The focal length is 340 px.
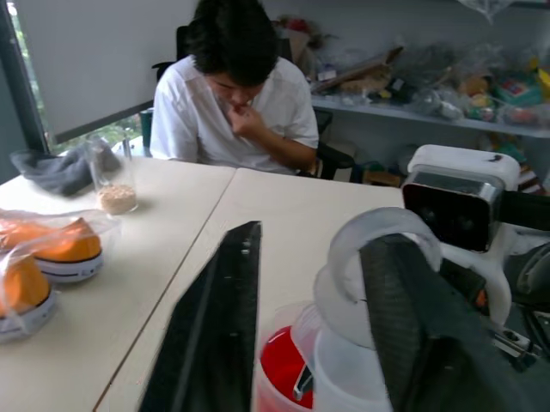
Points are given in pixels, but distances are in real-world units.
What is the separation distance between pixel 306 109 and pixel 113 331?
2.664ft

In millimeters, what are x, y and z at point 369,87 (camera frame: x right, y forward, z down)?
(419, 1493, -536)

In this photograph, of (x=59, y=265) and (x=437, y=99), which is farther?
(x=437, y=99)

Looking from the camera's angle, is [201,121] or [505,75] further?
[505,75]

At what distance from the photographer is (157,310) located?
385 mm

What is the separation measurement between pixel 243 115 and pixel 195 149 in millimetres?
180

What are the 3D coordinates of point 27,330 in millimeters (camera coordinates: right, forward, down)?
(-246, 330, 122)

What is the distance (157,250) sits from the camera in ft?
1.557

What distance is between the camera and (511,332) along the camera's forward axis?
0.482ft

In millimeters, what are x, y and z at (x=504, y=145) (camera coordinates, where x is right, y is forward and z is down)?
(988, 1444, -270)

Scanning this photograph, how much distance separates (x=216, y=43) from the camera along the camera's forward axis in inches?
30.71

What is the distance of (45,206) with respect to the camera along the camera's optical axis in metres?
0.545

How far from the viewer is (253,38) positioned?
0.779 metres

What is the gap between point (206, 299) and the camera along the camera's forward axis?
0.213 ft

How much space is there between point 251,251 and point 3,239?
15.47 inches

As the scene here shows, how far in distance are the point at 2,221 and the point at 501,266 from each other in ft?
1.460

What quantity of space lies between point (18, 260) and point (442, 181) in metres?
0.381

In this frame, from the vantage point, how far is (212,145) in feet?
3.211

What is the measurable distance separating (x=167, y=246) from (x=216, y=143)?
54.8 cm

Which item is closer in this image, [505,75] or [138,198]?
[138,198]

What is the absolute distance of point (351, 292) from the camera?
11.4cm

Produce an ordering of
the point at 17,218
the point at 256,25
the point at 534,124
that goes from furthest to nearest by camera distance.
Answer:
the point at 534,124 > the point at 256,25 > the point at 17,218

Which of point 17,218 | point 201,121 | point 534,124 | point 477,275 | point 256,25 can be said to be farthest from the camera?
point 534,124
